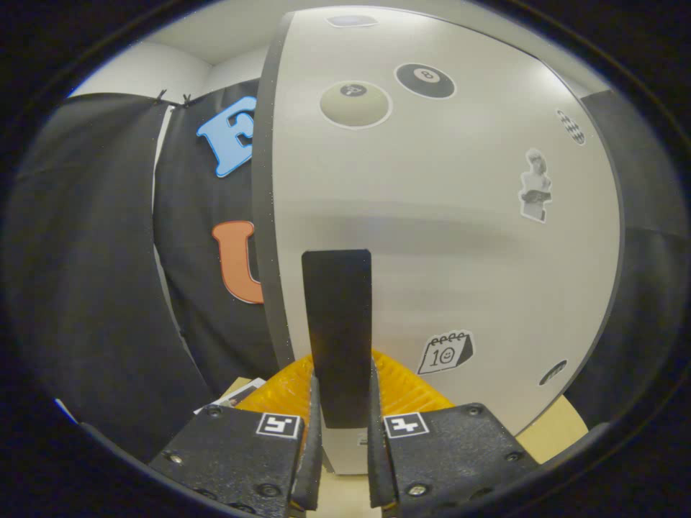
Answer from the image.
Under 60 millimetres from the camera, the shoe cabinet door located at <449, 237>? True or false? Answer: false
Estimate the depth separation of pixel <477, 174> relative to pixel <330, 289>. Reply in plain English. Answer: Roughly 23 millimetres farther from the camera.
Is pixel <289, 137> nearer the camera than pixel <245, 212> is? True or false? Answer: true
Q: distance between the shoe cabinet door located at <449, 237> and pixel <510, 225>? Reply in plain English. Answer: Approximately 51 millimetres.
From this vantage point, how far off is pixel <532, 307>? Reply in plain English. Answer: I'd say 145 millimetres.
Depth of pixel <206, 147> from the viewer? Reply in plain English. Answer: The depth is 681 millimetres.
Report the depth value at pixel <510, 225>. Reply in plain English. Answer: Roughly 133 millimetres.
